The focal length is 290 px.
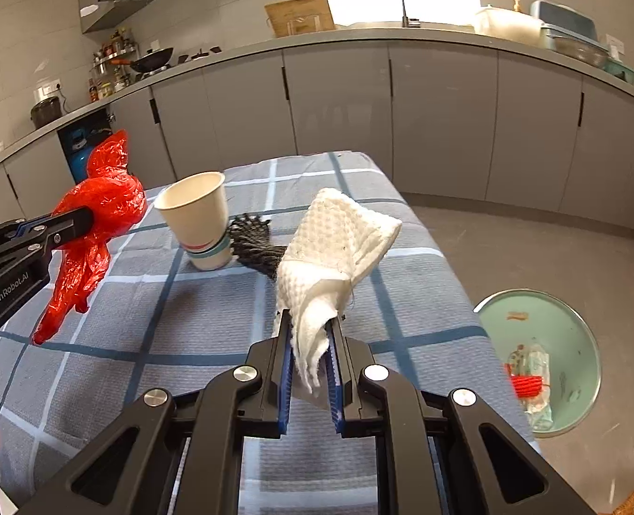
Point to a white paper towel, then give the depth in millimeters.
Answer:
(333,249), 131 millimeters

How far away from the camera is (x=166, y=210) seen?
0.772ft

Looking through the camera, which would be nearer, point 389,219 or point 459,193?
point 389,219

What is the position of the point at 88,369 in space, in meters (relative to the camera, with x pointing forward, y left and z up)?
(0.192, 0.210, -0.107)

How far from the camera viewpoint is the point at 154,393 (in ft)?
0.202

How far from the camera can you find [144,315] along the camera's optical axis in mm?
246

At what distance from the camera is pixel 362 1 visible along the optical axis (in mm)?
1086

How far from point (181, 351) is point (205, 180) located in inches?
6.88

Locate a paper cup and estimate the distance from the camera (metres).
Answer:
(202, 220), 0.253 metres

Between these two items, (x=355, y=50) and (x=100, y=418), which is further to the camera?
(x=355, y=50)

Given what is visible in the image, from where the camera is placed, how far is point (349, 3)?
1116 millimetres

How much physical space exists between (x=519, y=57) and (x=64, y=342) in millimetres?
1389

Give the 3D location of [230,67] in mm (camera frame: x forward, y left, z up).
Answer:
(1045, 378, 842)

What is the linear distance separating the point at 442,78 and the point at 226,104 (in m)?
0.951

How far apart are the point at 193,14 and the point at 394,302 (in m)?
2.200

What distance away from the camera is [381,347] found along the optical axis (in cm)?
20.1

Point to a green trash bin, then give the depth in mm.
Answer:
(545, 314), 331 mm

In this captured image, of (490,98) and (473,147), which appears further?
(473,147)

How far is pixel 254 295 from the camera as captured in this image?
10.13 inches

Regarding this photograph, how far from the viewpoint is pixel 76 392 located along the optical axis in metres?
0.170
